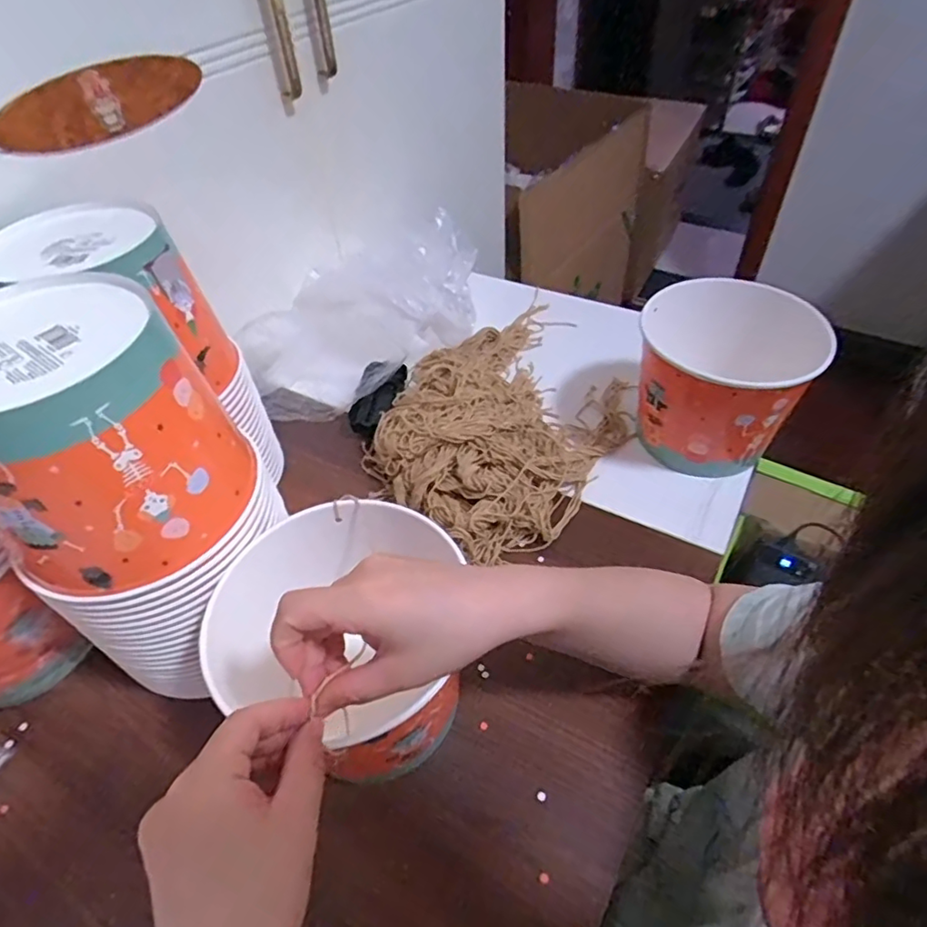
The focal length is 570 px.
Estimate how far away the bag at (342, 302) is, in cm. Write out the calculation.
Endpoints: (257, 387), (474, 251)
True size ≈ 31.1 cm
Size in the image = √((474 − 257)² + (387 − 251)²) = 256 px
Depth = focal length × true size / size in the image = 570 × 31.1 / 256 = 69.2 cm
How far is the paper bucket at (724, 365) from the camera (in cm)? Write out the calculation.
Endpoints: (641, 349), (837, 349)
True size ≈ 19.9 cm
Size in the image = 837 − 641 = 196 px
Depth = focal length × true size / size in the image = 570 × 19.9 / 196 = 57.9 cm
